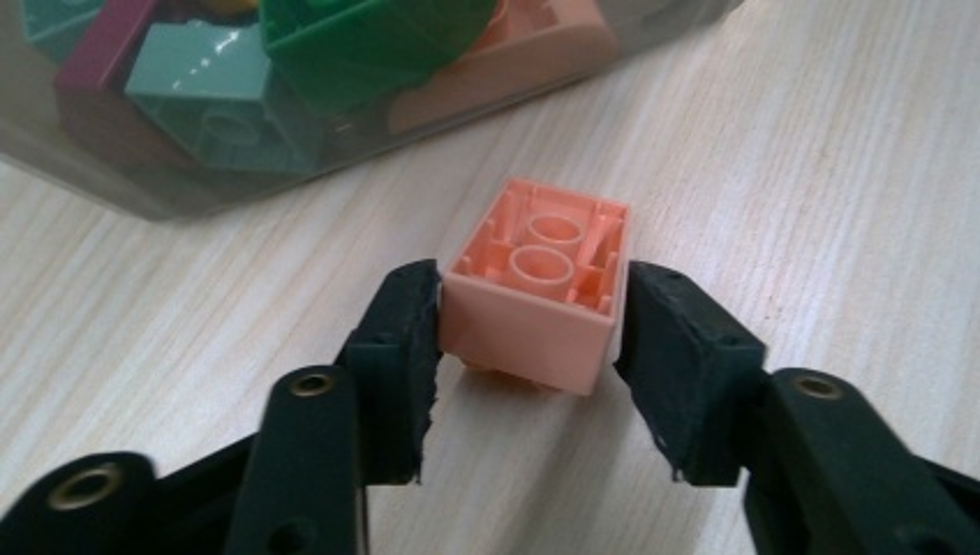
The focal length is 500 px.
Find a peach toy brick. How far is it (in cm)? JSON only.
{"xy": [532, 280], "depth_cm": 8.6}
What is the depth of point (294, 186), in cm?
14.0
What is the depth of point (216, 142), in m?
0.111
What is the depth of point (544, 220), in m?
0.101
